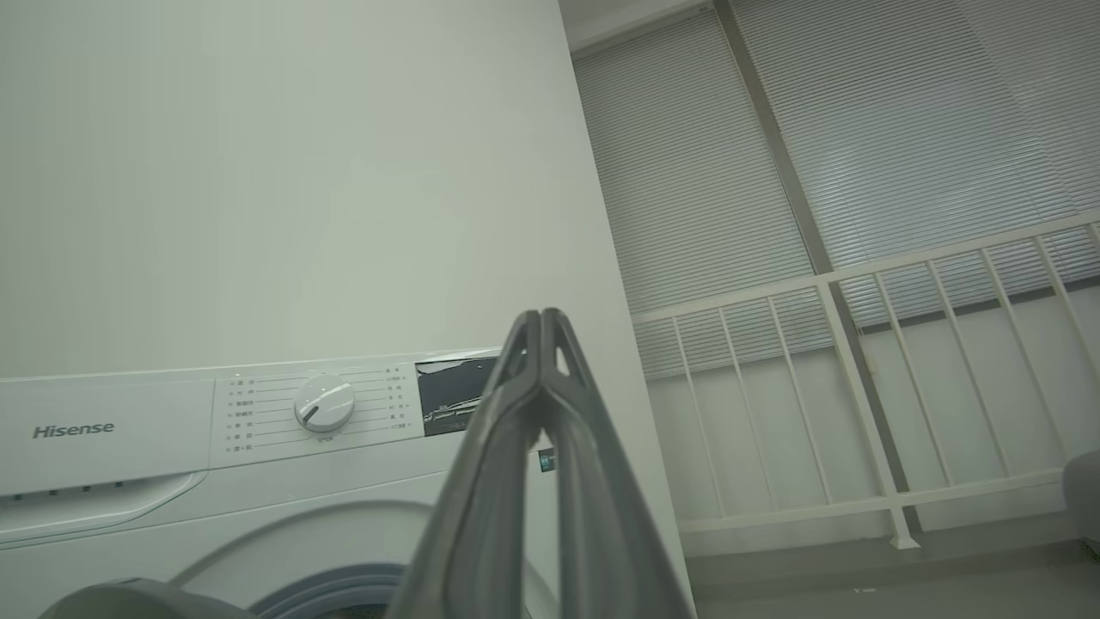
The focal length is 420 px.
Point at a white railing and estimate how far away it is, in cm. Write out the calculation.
Pixel: (891, 499)
Edges: (866, 264), (919, 504)
Apparent span = sqrt((919 - 866)^2 + (504 - 264)^2) = 246 px
True span: about 88.8 cm
Distance from the camera = focal length * true span / apparent span = 420 * 88.8 / 246 = 151.6 cm
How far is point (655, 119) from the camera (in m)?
1.908
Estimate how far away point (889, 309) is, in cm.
154.4
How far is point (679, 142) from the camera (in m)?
1.867
